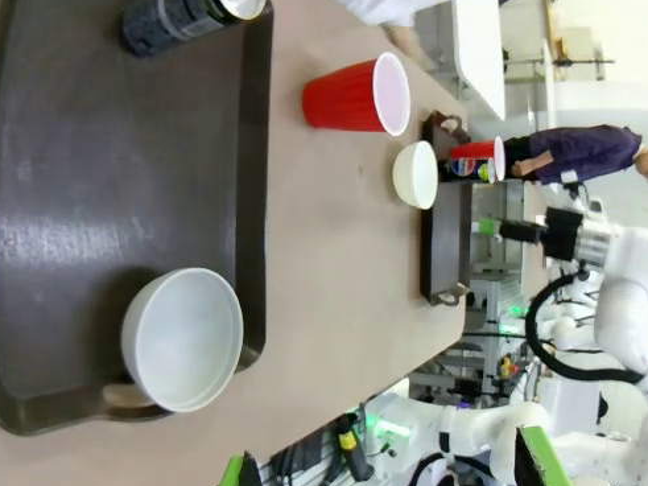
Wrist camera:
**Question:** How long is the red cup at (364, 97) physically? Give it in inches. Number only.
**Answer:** 5.0

